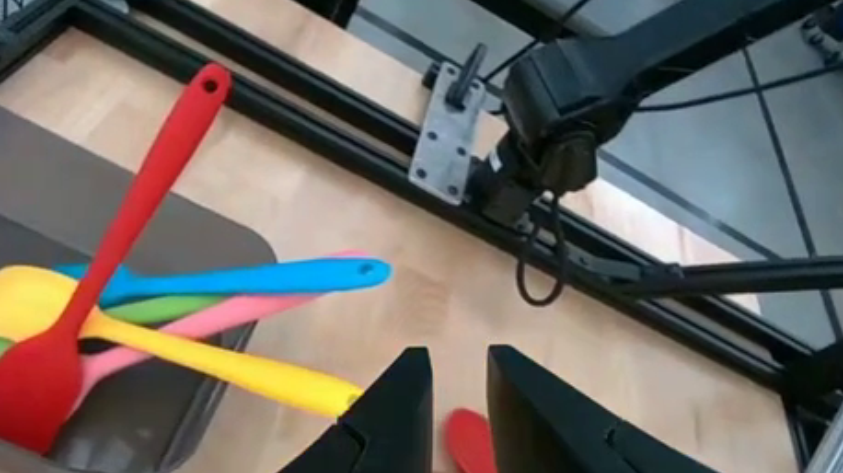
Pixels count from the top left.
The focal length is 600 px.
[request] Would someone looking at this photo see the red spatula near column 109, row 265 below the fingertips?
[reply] no
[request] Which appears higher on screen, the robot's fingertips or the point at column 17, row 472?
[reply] the robot's fingertips
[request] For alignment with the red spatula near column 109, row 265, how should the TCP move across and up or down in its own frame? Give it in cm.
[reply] 13.9 cm left / 3.6 cm down
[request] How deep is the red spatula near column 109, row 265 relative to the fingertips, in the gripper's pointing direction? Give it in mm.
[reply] 150 mm
